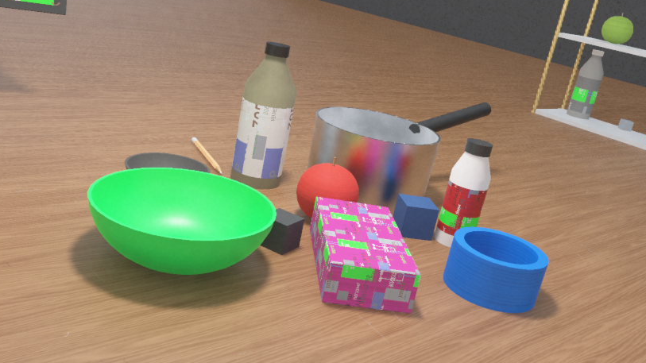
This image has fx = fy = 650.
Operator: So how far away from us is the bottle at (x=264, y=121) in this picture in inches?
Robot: 31.5in
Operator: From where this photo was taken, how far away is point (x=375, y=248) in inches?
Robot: 24.4in
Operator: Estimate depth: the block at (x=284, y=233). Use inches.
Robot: 25.7in
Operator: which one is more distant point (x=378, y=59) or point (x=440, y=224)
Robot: point (x=378, y=59)
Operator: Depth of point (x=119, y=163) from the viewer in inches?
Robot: 32.3in
